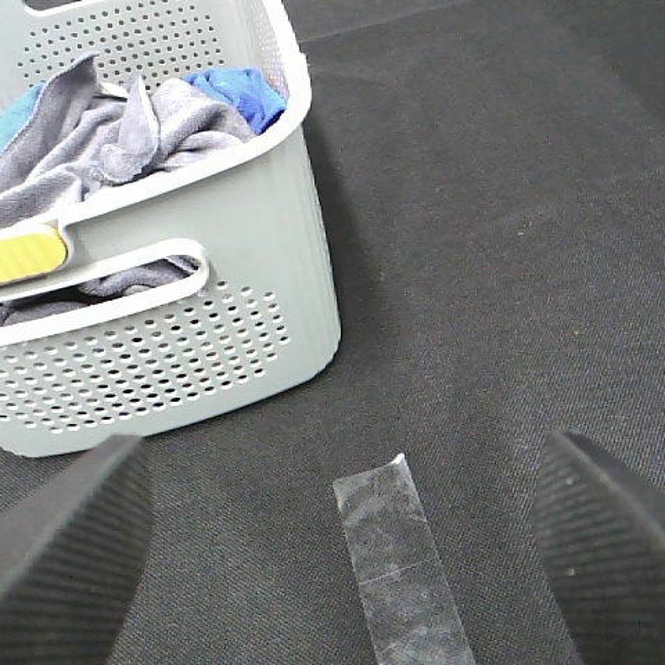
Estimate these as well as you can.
wrist frame vert delta from the tool axis to the slate-grey towel at column 83, row 139: Up: 1.1cm.
range to the grey perforated basket at column 180, row 348: 36.1cm.
tool-frame planar TCP move to the bright blue cloth at column 241, row 94: Left: 6.8cm; up: 3.6cm.
